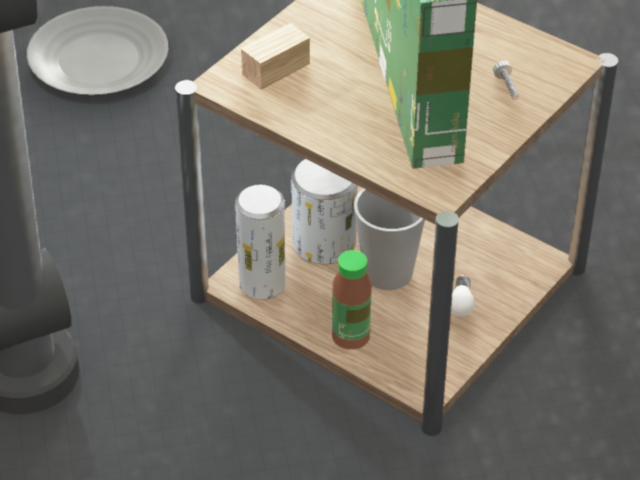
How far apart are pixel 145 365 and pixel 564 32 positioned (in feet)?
2.586

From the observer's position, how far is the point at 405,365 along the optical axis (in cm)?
190.5

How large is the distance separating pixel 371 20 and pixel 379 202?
235 millimetres

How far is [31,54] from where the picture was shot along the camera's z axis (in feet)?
7.485

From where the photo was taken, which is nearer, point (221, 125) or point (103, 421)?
point (103, 421)

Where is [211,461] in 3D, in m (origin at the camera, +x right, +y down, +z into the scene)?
(-0.113, 0.231, 1.831)

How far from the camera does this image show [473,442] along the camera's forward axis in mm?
1850

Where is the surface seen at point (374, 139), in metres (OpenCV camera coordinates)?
(0.054, -0.099, 1.726)

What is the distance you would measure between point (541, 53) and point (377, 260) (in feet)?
0.986

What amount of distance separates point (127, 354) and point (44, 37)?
564 millimetres

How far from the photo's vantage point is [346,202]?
1953 mm

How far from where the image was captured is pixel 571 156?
7.123 feet

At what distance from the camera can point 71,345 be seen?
1.899 meters

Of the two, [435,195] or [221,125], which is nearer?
[435,195]

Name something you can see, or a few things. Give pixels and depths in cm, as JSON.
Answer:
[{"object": "block", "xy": [275, 56], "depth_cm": 176.5}, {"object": "can", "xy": [322, 214], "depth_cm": 195.3}]

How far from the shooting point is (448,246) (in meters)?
1.657

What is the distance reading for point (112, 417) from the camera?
187.2 cm

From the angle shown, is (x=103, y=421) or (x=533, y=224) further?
(x=533, y=224)
